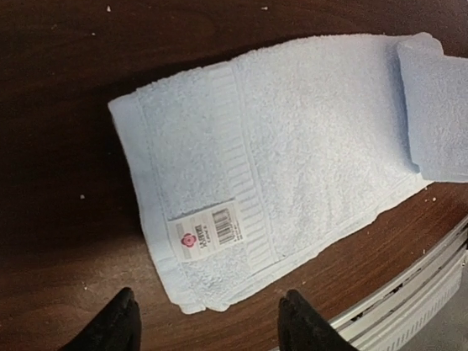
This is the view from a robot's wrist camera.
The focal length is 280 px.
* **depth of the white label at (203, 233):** 0.18 meters
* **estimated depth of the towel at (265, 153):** 0.19 meters
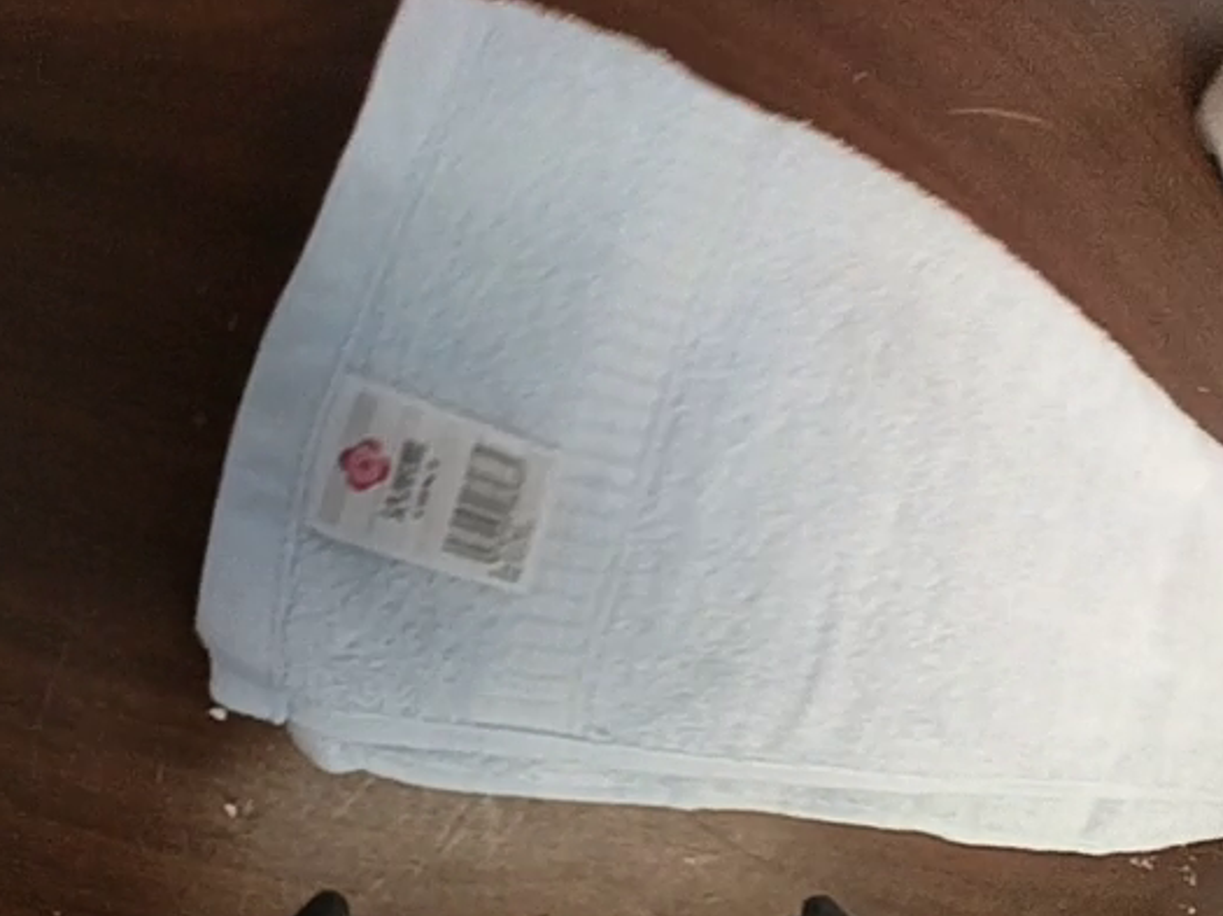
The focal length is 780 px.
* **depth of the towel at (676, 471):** 0.17 meters
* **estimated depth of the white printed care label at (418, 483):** 0.15 meters
